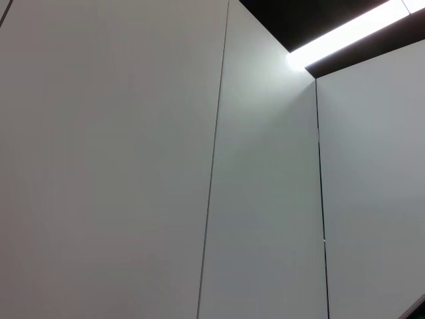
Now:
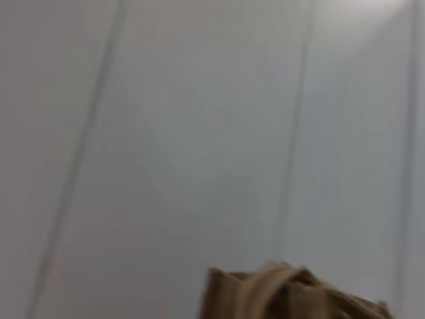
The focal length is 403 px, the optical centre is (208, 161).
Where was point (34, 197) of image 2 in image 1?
out of view
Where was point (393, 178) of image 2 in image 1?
[315, 269]
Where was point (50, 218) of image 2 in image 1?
out of view
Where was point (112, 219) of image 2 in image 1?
out of view
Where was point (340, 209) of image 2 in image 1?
[265, 307]
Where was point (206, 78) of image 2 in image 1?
[112, 144]
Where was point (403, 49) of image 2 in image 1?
[316, 136]
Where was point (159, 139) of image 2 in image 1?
[39, 217]
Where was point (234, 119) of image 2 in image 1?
[144, 195]
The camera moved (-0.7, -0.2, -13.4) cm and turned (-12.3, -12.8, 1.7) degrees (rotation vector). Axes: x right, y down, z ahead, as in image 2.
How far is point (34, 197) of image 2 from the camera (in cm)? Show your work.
In image 1: out of view, so can't triangulate
Depth by eye: about 56.1 cm
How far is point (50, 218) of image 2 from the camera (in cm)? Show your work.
In image 1: out of view, so can't triangulate
Depth by eye: about 56.9 cm
